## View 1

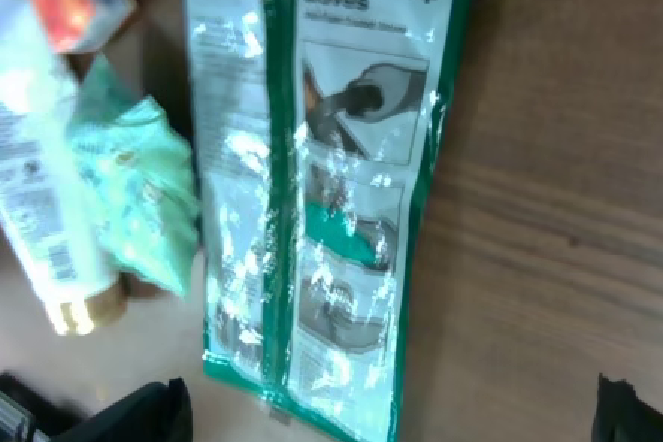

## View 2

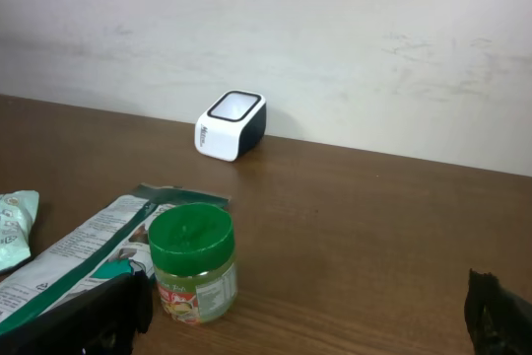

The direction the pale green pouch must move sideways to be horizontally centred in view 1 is right.
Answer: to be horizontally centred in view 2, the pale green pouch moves right.
